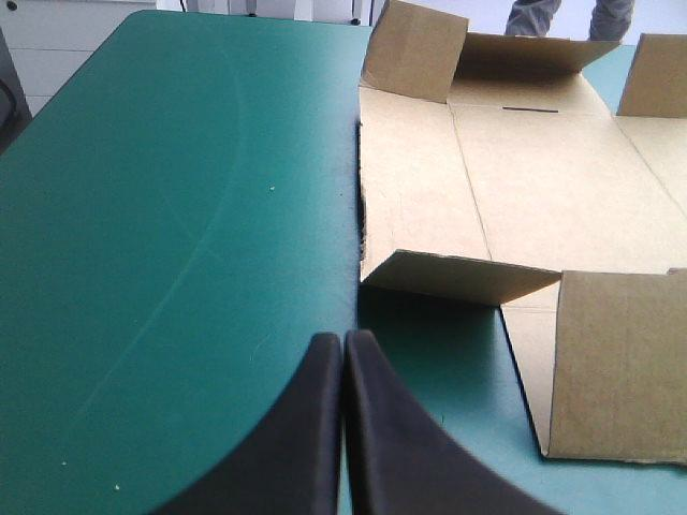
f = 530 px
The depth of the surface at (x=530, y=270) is 29.4 centimeters.
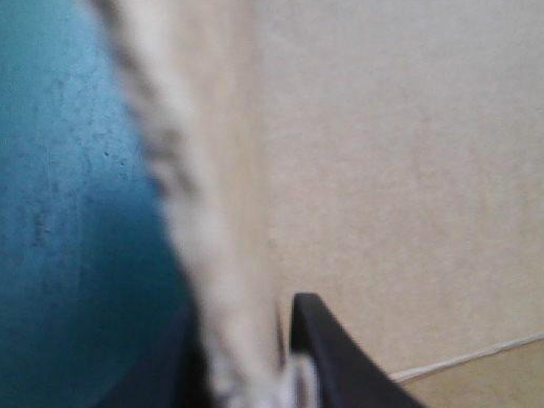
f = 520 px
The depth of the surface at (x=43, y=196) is 26.7 centimeters.
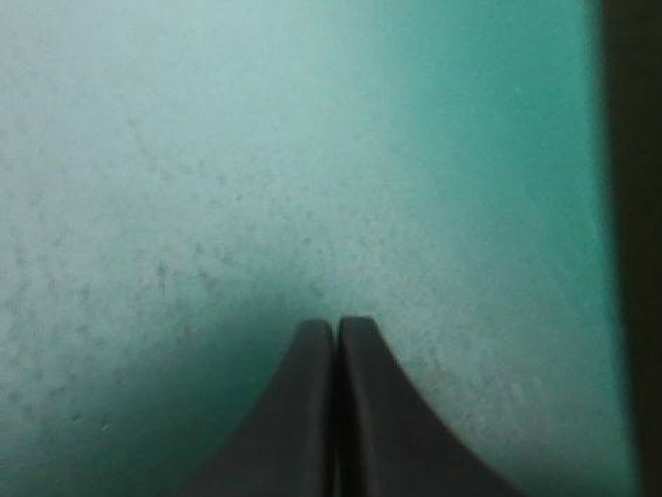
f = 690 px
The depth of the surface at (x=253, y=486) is 7.3 centimeters.
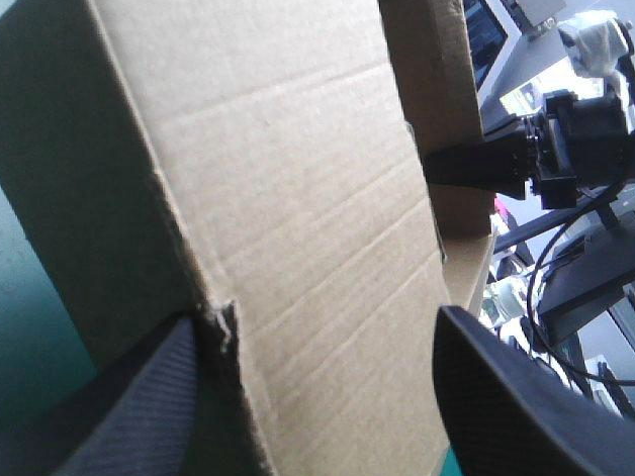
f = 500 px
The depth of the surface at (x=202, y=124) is 11.6 centimeters.
